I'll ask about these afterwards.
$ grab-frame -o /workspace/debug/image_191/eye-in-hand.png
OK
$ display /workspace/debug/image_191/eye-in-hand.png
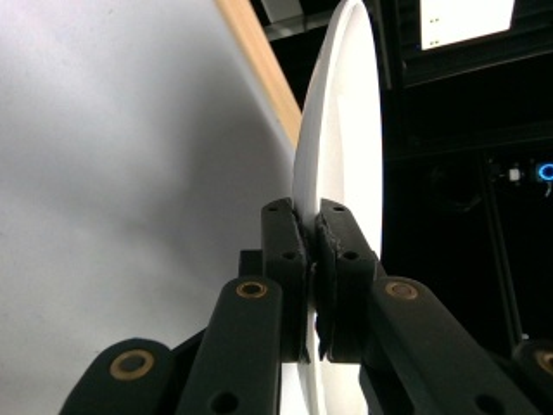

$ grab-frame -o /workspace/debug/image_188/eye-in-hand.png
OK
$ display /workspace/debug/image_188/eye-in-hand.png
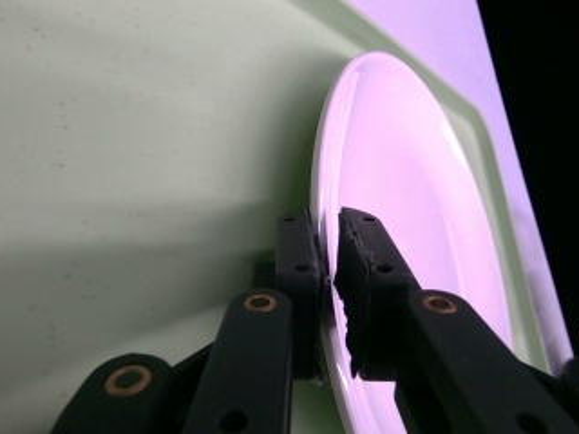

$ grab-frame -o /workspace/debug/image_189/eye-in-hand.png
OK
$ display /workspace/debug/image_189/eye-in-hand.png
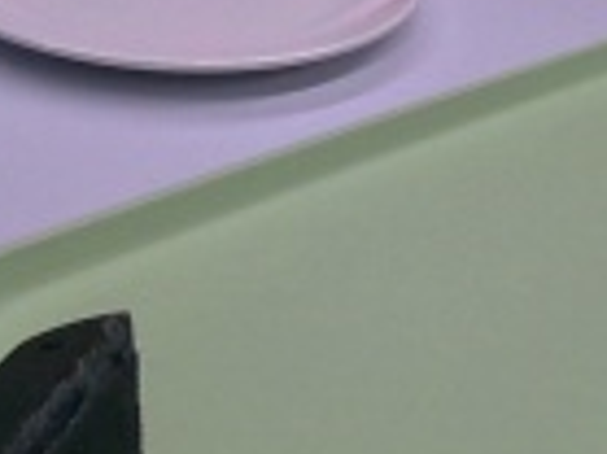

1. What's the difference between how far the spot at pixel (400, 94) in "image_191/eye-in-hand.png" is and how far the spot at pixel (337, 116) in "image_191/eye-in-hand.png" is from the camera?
123.6 centimetres
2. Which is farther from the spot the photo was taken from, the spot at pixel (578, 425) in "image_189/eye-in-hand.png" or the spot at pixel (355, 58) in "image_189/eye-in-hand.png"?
The spot at pixel (355, 58) in "image_189/eye-in-hand.png"
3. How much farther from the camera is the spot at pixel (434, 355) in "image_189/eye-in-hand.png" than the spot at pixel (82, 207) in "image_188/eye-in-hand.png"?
16.2 centimetres
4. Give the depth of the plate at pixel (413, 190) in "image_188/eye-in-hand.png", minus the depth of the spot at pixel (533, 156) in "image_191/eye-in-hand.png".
-113.9 centimetres
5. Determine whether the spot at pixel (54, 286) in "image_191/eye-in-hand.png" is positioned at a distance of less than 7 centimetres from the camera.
No
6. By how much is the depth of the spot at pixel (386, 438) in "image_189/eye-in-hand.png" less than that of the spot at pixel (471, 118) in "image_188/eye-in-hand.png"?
11.5 centimetres
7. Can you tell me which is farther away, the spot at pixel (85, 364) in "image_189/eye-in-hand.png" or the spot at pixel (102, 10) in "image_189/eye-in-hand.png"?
The spot at pixel (102, 10) in "image_189/eye-in-hand.png"
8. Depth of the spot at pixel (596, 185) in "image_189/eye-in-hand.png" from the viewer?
31.9 centimetres
